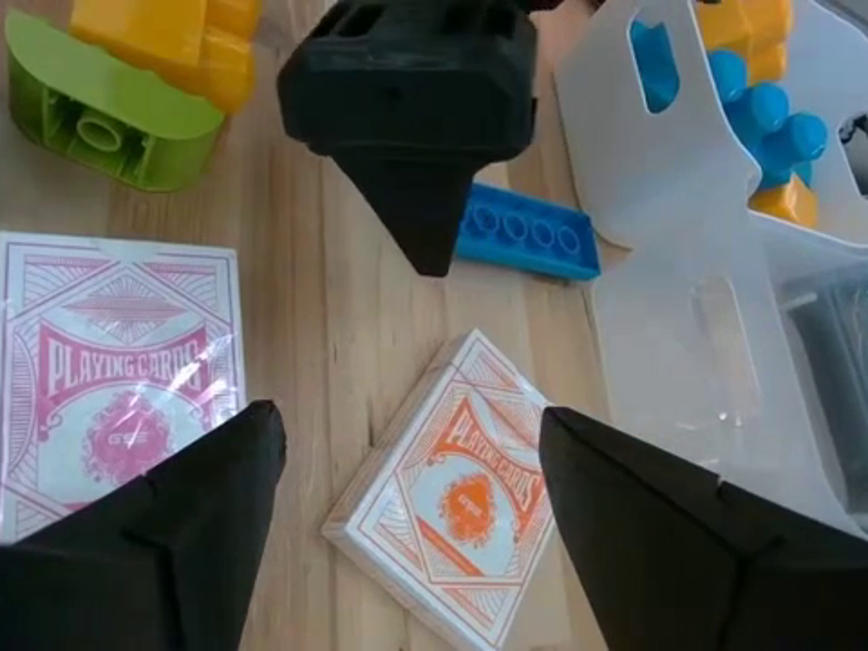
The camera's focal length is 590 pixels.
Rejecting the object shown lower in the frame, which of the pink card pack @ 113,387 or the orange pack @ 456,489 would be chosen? The pink card pack.
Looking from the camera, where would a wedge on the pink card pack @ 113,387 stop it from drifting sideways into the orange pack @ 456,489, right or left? Right.
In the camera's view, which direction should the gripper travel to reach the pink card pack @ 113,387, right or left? Left.
